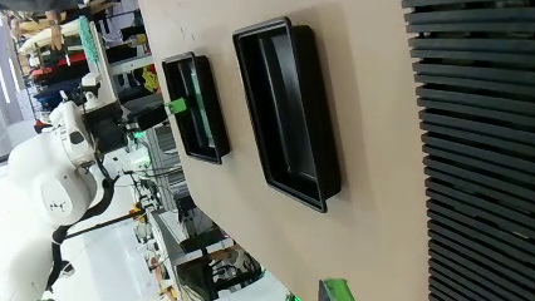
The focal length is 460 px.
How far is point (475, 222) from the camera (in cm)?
25.4
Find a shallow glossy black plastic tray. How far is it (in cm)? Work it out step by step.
Location: (187, 73)
Edges: (183, 54), (210, 162)
Span in pixels = sqrt((210 - 183)^2 + (162 - 54)^2) = 111 px
True span: about 20.1 cm
Depth = focal length * true span / span in pixels = 460 * 20.1 / 111 = 83.3 cm
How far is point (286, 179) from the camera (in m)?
0.530
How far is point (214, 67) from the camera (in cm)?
69.4
